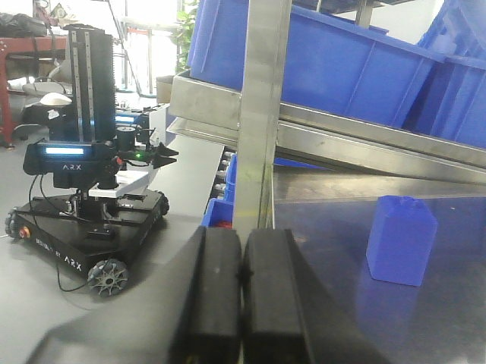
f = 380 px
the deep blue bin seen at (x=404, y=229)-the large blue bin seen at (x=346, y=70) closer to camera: deep blue bin
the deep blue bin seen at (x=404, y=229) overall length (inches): 3.2
